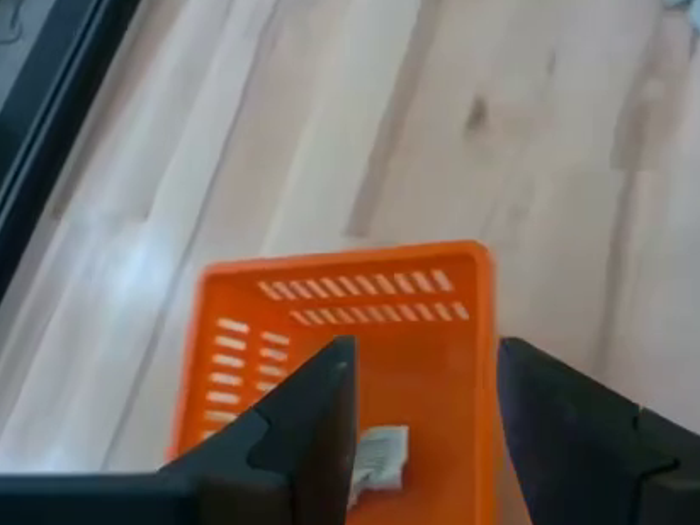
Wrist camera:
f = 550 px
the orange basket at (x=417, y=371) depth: 22 cm
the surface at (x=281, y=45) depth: 32 cm
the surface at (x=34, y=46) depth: 210 cm
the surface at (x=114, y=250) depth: 32 cm
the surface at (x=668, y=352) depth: 18 cm
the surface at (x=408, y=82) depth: 27 cm
